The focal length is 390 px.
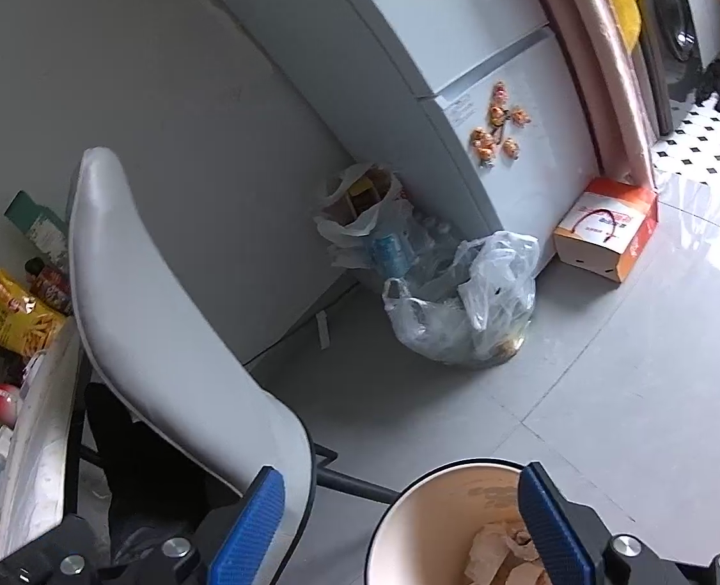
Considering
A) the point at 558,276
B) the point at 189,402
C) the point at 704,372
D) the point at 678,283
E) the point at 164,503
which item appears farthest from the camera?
the point at 558,276

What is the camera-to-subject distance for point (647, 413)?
62.0 centimetres

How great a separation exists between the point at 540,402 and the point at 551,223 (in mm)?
470

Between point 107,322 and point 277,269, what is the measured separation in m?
0.959

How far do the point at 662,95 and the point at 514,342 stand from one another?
1.101m

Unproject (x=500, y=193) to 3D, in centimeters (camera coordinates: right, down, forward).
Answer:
(30.6, -23.1, 82.5)

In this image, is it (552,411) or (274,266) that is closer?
(552,411)

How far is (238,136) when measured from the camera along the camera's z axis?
3.432 ft

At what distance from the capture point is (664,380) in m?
0.638

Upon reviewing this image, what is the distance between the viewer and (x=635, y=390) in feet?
2.191

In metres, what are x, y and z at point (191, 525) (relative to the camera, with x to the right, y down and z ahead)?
(-0.245, 0.307, 0.439)

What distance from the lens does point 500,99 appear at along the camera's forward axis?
73.5 centimetres

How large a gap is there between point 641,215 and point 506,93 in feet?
1.523

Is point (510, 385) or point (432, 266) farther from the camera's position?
point (432, 266)

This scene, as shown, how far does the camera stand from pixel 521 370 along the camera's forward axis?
863 mm

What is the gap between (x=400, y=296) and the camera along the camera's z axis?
3.003 feet

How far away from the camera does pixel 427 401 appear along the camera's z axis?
95.4 centimetres

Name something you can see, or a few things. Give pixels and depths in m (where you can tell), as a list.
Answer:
- orange box (607, 227): 0.843 m
- grey chair (169, 336): 0.389 m
- cloth-covered table (38, 438)
- fridge (451, 67): 0.662 m
- bin (399, 579): 0.378 m
